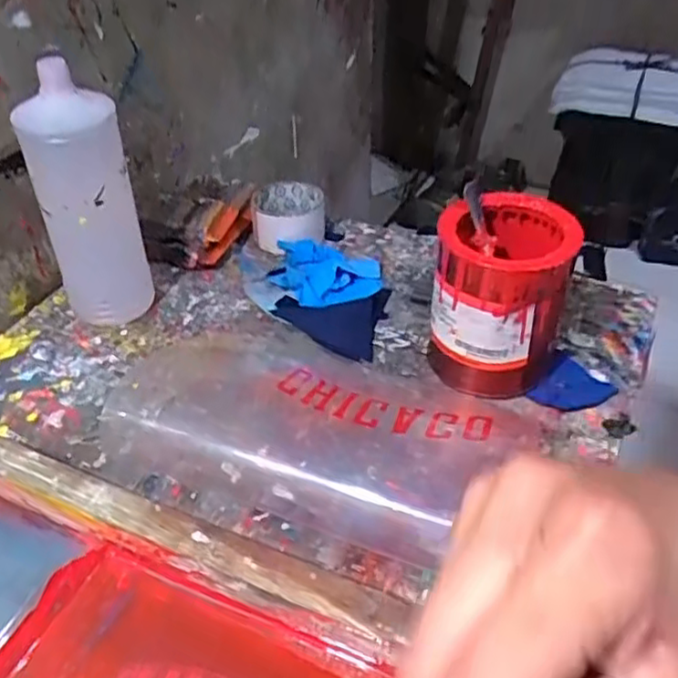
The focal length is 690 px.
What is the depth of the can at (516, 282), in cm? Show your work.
Edges: (505, 191), (505, 398)
True span ~ 17.6 cm
Span in pixels = 398 - 191 = 207 px
Depth = focal length * true span / span in pixels = 690 * 17.6 / 207 = 58.7 cm
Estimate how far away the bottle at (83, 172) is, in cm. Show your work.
Edges: (43, 54), (131, 322)
True span ~ 25.5 cm
Span in pixels = sqrt((131 - 43)**2 + (322 - 54)**2) = 282 px
Depth = focal length * true span / span in pixels = 690 * 25.5 / 282 = 62.4 cm
